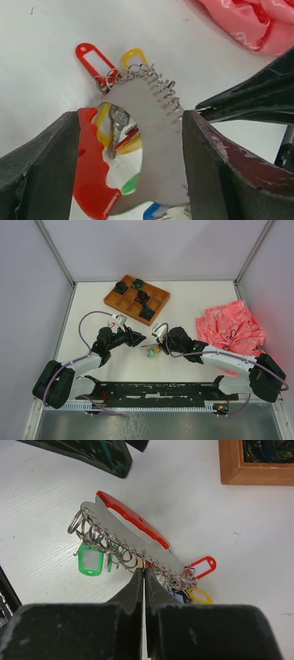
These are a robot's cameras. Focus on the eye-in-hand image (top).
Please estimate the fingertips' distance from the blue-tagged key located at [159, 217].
I estimate 6.0 centimetres.

